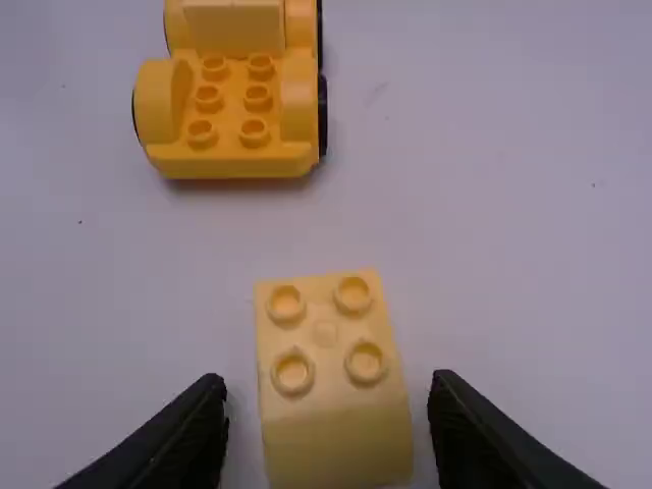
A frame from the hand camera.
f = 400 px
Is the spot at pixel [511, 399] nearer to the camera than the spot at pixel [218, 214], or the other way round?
spot at pixel [511, 399]
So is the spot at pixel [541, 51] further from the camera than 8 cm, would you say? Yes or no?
yes
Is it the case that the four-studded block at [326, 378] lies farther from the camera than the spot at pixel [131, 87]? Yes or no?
no
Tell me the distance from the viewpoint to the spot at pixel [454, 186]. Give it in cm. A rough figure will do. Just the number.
14
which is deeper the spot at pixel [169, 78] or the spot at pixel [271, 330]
spot at pixel [169, 78]
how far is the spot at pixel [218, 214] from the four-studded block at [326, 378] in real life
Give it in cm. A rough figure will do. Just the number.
7
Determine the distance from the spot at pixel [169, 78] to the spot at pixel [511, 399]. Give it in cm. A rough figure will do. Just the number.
13
